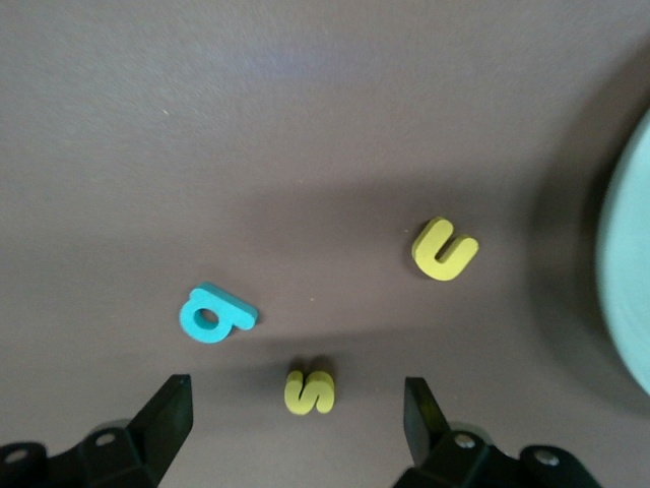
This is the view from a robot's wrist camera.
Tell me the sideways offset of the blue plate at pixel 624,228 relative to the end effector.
Right by 127 mm
